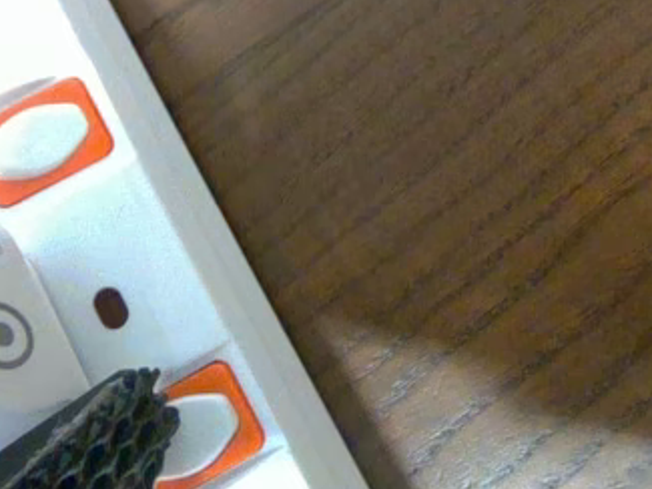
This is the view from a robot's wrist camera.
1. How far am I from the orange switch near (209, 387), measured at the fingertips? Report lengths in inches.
1.2 inches
